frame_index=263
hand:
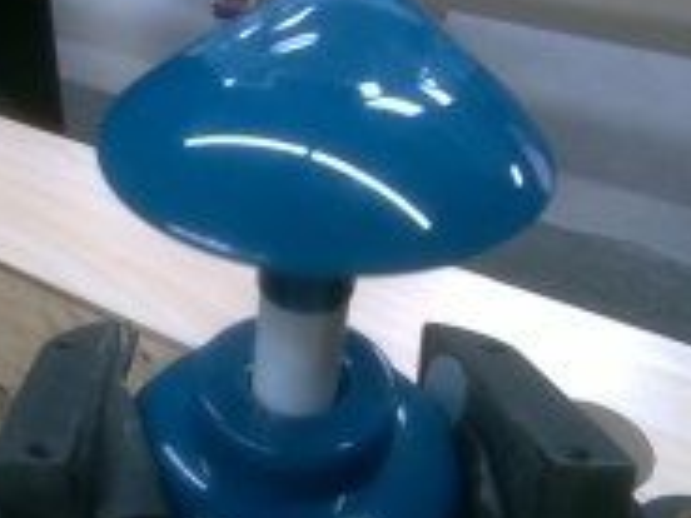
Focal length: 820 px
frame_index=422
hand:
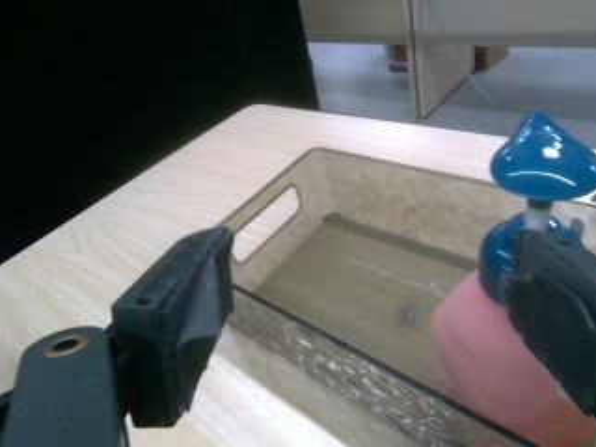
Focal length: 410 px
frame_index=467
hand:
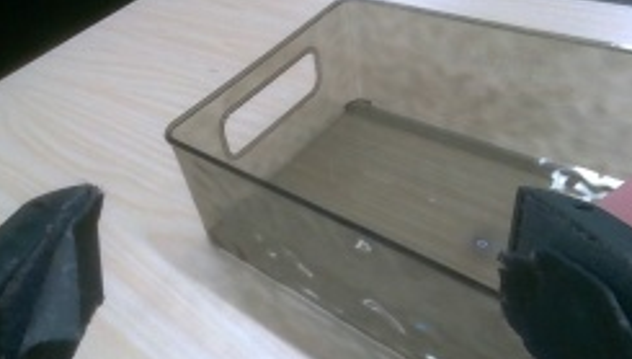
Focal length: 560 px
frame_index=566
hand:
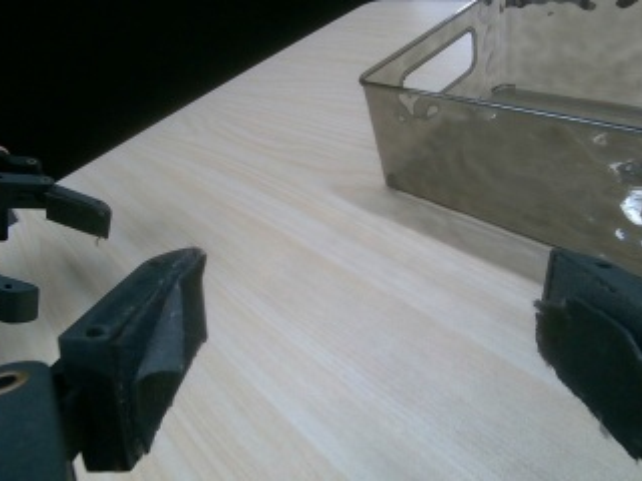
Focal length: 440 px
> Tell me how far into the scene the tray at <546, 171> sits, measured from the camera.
~0.2 metres
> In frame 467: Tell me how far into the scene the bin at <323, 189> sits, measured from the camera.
~0.3 metres
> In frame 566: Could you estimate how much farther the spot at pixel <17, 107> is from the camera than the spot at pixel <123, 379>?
~0.7 metres
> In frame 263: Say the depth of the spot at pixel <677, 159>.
~2.1 metres
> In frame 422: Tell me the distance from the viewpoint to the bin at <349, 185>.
~0.4 metres
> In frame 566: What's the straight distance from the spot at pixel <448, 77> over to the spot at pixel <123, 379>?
~0.4 metres
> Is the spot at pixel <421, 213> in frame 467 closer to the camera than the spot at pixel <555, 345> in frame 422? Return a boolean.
false
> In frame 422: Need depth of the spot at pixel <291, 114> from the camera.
~0.6 metres
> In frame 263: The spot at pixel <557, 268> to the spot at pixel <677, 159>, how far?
~0.6 metres
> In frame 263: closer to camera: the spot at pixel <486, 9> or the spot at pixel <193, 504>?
the spot at pixel <193, 504>
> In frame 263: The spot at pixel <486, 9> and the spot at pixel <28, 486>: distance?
~1.7 metres
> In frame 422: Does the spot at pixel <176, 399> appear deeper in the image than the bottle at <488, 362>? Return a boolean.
false
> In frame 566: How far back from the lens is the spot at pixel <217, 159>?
~0.4 metres
